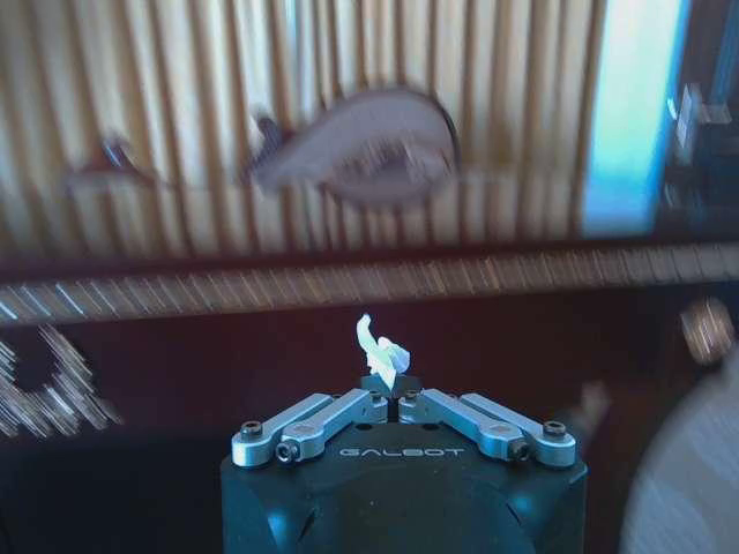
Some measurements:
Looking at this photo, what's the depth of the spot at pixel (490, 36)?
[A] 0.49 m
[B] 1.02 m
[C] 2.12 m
C
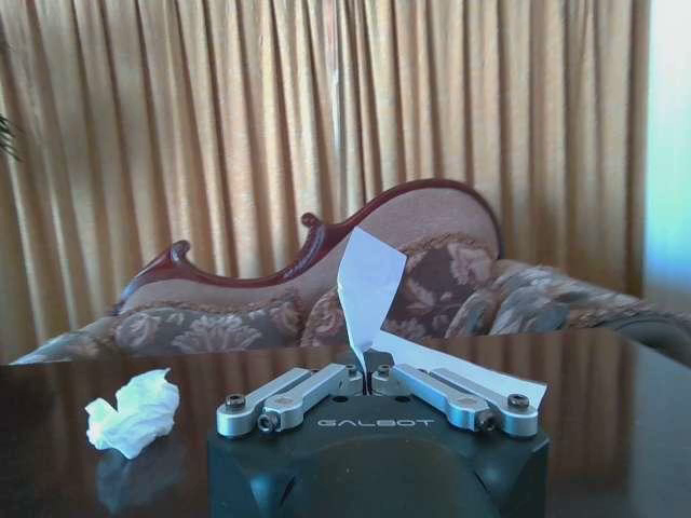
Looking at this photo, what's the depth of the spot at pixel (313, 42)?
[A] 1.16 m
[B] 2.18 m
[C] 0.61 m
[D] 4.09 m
B
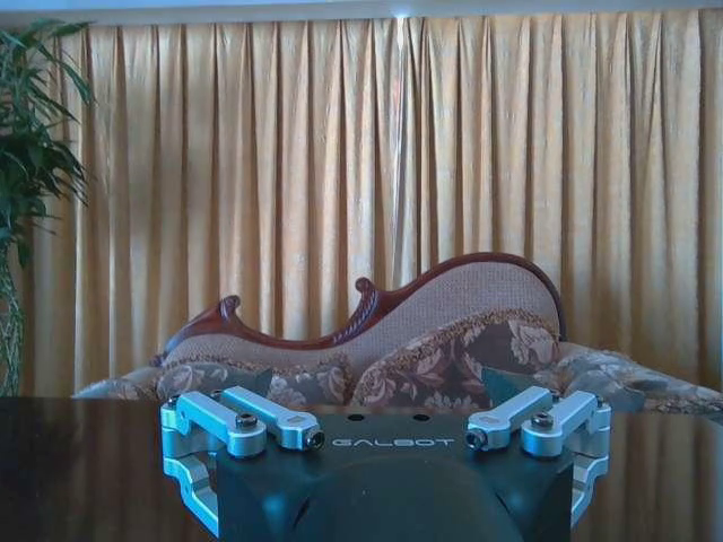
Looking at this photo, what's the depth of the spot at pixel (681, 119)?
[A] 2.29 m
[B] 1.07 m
A
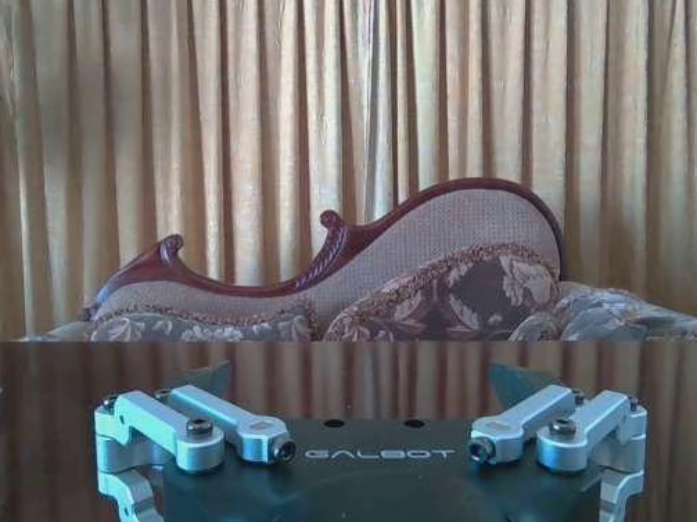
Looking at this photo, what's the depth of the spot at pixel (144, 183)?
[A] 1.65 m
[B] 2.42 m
B
